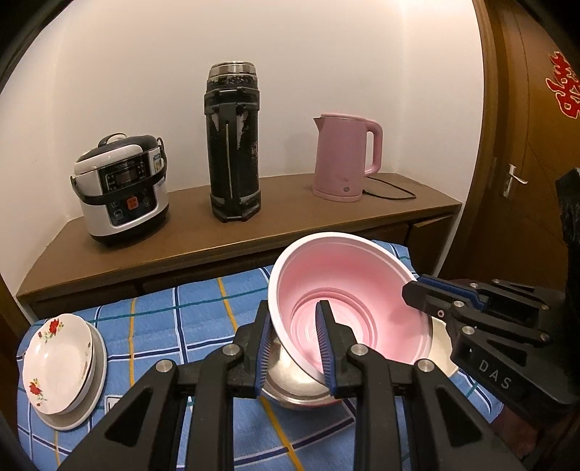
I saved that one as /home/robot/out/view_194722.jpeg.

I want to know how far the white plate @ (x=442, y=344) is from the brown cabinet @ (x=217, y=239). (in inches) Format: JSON {"answer_in": 15.8}
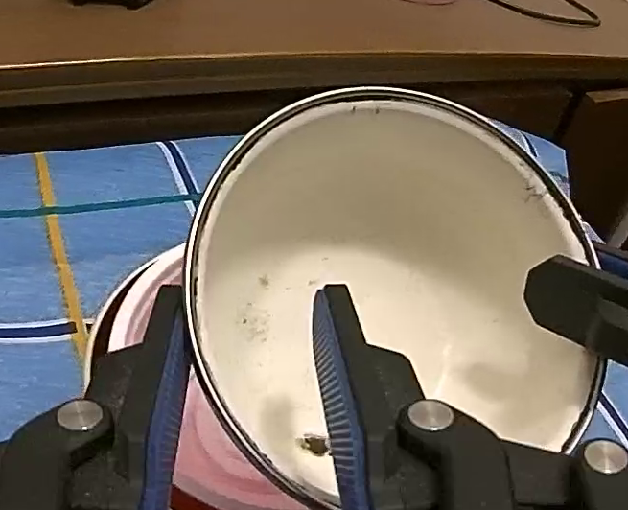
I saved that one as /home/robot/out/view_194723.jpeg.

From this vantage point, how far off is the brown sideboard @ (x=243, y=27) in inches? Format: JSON {"answer_in": 15.7}
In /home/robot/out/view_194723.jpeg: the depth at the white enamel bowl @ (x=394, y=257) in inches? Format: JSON {"answer_in": 7.0}
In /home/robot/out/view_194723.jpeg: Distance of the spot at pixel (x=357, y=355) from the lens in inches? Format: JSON {"answer_in": 4.0}
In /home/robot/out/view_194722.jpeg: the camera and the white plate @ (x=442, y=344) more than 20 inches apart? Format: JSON {"answer": false}
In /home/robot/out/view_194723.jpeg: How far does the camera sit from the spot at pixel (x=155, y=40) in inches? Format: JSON {"answer_in": 14.0}
